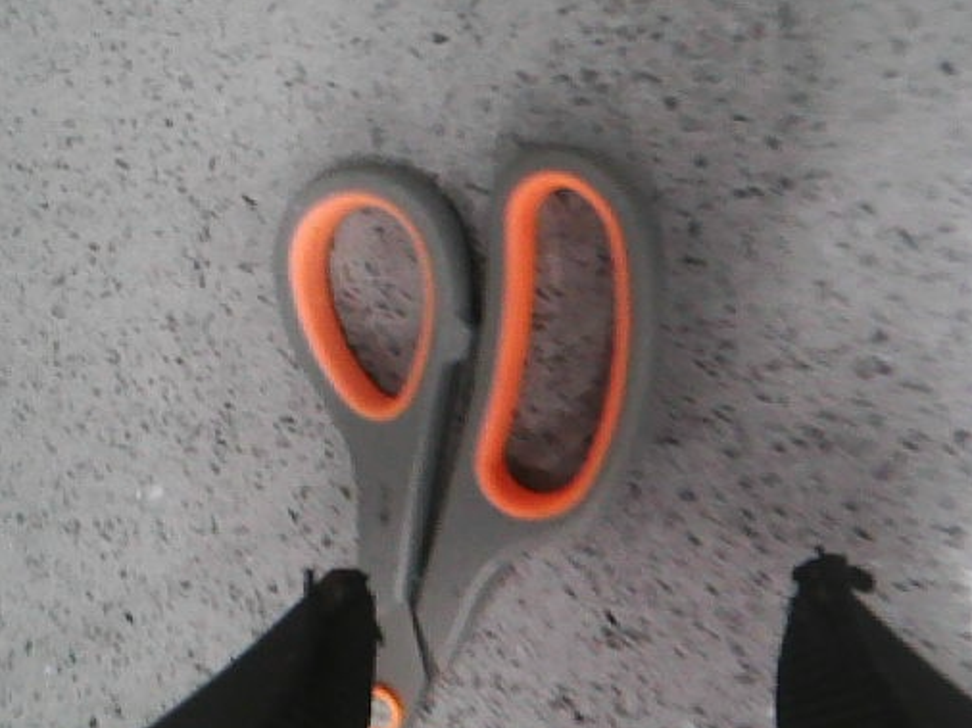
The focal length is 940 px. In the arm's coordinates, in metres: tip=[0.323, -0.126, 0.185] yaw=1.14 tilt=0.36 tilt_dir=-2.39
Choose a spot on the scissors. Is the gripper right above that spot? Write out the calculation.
Scissors: at (446, 508)
Spot straight below the gripper: (692, 473)
Offset right in the picture: about -0.047 m
Offset up in the picture: about -0.012 m
Picture right, in the arm's axes = (cos(yaw), sin(yaw)) = (cos(1.14), sin(1.14)) = (0.418, 0.909)
Picture up, in the arm's axes = (-sin(yaw), cos(yaw)) = (-0.909, 0.418)
Move = offset right * picture right + offset up * picture up = -0.047 * (0.418, 0.909) + (-0.012) * (-0.909, 0.418) = (-0.009, -0.048) m
New position = tip + move = (0.323, -0.126) + (-0.009, -0.048) = (0.314, -0.174) m
Length of the move = sqrt((-0.009)^2 + (-0.048)^2) = 0.049 m
Lined up (within 0.02 m)? 0.049 >= 0.02, so no
